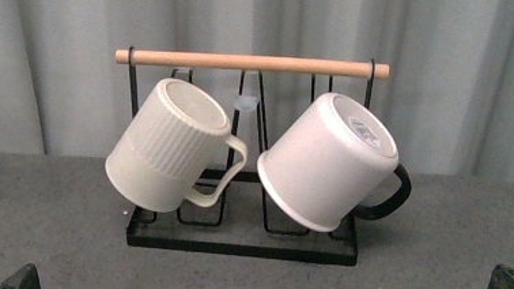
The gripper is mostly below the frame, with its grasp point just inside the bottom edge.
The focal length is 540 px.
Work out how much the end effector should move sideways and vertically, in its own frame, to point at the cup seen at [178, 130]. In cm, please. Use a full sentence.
The gripper should go 3.4 cm to the left and 13.5 cm down.

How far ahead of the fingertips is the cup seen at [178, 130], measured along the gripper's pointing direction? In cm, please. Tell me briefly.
32.2 cm or so.

